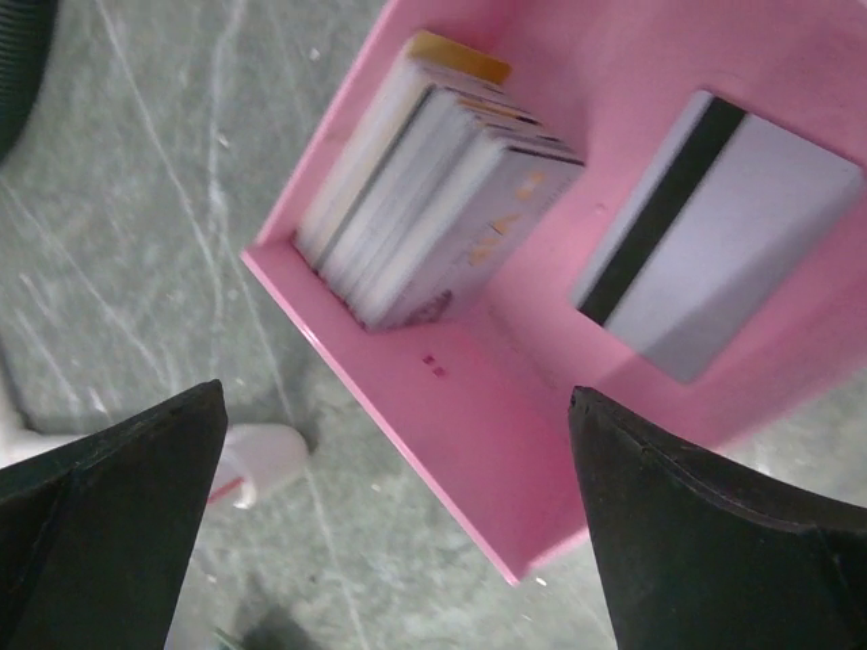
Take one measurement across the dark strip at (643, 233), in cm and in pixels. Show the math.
Actual span ≈ 8.6 cm
Edges: (589, 316), (730, 104)
Span in pixels = √((730 - 589)² + (316 - 104)²) = 255 px
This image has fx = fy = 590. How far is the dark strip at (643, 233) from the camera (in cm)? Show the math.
Distance = focal length × actual span / span in pixels = 590 × 8.6 / 255 = 19.9 cm
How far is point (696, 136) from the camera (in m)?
0.194
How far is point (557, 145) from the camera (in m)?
0.208
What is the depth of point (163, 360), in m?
0.395
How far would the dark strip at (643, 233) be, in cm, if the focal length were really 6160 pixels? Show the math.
Distance = focal length × actual span / span in pixels = 6160 × 8.6 / 255 = 207.7 cm
